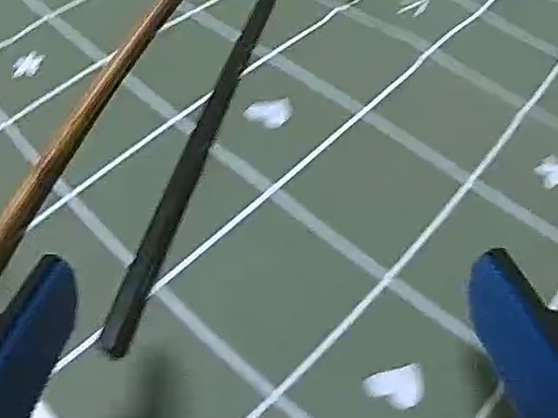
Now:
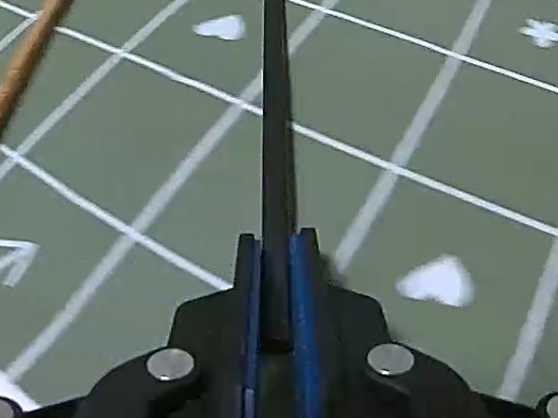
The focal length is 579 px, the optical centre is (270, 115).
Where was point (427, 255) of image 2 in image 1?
[398, 361]
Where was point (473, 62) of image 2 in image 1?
[481, 191]
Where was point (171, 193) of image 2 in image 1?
[193, 258]
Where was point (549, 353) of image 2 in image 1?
out of view
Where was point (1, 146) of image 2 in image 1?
[57, 185]
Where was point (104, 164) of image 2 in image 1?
[143, 222]
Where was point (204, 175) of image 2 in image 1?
[225, 251]
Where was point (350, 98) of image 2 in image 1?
[365, 206]
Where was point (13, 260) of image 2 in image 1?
hidden
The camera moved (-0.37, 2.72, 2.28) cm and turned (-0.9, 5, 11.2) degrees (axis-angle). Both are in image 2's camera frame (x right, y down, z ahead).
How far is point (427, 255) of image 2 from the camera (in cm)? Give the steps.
Same point in image 1: (398, 361)
Lens distortion: too large to triangulate
Depth by eye ≈ 13.2 cm
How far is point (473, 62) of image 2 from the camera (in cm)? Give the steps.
Same point in image 1: (481, 191)
Lens distortion: too large to triangulate
Depth by eye ≈ 17.5 cm
